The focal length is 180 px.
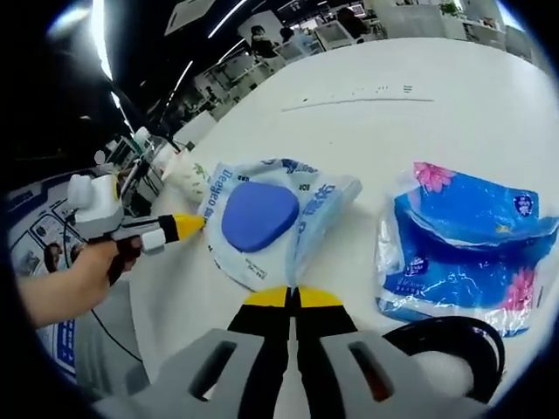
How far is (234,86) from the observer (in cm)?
401.3

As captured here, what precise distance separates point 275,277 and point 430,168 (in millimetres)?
146

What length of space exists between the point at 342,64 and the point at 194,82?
5240mm

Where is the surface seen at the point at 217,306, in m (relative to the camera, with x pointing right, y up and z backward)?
(-0.071, -0.102, -0.153)

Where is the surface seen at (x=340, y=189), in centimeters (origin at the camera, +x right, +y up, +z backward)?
(3.6, 1.1, -12.7)

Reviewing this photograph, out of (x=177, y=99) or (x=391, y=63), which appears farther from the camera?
(x=177, y=99)

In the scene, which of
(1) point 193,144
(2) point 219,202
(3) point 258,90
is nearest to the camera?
(2) point 219,202

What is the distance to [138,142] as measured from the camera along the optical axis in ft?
0.797

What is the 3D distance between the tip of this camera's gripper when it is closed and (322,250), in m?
0.026

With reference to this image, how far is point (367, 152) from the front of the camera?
16.7 cm

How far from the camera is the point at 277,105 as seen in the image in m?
0.400

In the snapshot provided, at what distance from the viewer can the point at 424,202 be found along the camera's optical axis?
0.336 ft

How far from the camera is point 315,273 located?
12.7 centimetres

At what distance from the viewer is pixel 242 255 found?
0.521ft

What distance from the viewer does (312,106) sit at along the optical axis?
0.296 metres

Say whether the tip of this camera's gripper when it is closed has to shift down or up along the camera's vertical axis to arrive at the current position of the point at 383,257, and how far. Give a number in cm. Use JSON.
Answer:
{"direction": "up", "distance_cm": 2.5}

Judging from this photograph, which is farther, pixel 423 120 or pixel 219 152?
pixel 219 152

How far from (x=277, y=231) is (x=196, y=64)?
570.9 centimetres

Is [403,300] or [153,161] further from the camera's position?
[153,161]

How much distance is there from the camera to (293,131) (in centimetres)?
27.0

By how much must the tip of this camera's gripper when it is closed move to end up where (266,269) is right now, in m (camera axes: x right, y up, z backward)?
(-0.029, 0.005, -0.011)

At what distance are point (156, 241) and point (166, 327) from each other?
0.426 ft

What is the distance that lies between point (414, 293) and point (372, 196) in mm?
83

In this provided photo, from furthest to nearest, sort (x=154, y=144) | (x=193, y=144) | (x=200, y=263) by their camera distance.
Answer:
(x=193, y=144) → (x=154, y=144) → (x=200, y=263)

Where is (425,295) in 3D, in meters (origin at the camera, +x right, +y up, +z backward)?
(0.079, -0.052, -0.075)

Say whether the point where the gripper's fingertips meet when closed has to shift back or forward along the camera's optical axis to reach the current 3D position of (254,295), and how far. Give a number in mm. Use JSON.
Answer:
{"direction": "back", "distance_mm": 32}

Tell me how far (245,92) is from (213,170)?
15.469 ft
